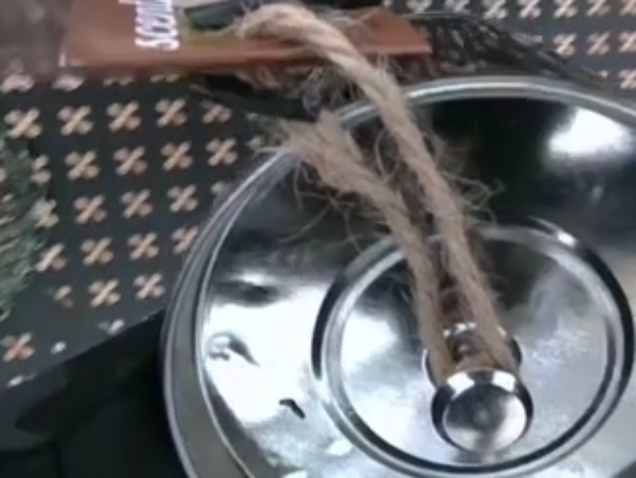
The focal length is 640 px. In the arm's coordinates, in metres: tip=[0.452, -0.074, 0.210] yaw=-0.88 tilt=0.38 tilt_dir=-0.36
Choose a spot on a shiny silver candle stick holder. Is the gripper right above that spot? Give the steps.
Shiny silver candle stick holder: at (482, 414)
Where the gripper would land: (465, 316)
Offset right in the image ≈ -0.013 m, after correcting for the viewing angle (in raw pixels, the point is right of the landing spot)
Offset up in the image ≈ 0.002 m
Image right, in the arm's axes = (cos(yaw), sin(yaw)) = (cos(-0.88), sin(-0.88)) = (0.637, -0.771)
Image up, in the arm's axes = (-sin(yaw), cos(yaw)) = (0.771, 0.637)
Move = offset right × image right + offset up × image up = -0.013 × (0.637, -0.771) + 0.002 × (0.771, 0.637) = (-0.007, 0.011) m
Target = tip + move = (0.452, -0.074) + (-0.007, 0.011) = (0.445, -0.063) m
Distance to move = √((-0.007)² + 0.011²) = 0.013 m
Lined up (within 0.02 m)? 0.013 < 0.02, so yes
